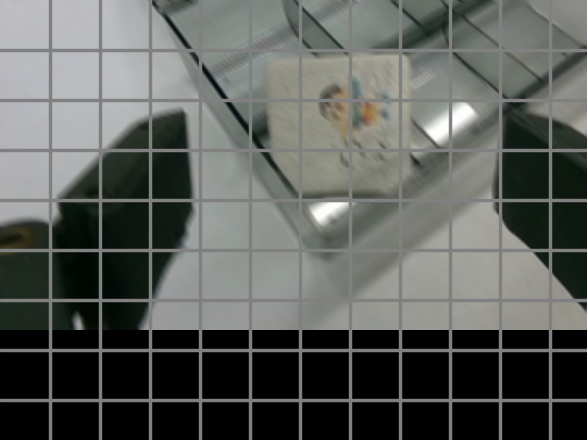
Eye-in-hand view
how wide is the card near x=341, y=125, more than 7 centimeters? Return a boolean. False
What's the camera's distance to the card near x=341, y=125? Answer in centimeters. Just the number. 18.1
